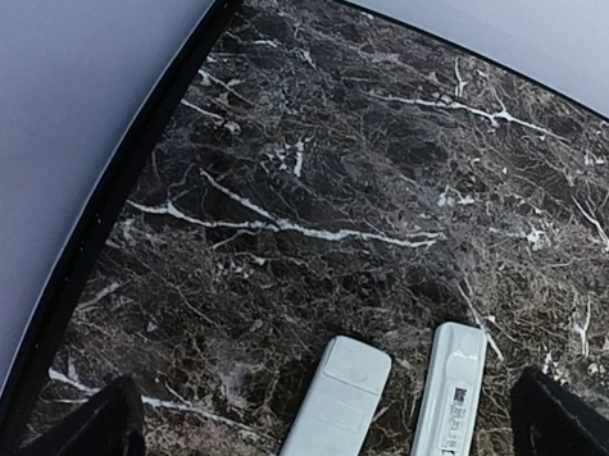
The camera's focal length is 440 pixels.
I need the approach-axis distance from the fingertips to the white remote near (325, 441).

Looks like 11.4 centimetres.

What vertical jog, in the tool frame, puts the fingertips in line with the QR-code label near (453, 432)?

The gripper should go 22.3 centimetres down.

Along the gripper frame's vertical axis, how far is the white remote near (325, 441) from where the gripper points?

The gripper should go 20.9 centimetres down.

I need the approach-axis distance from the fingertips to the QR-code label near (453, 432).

Looks like 12.5 centimetres.

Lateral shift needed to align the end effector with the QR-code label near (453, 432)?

10.4 centimetres right, approximately.

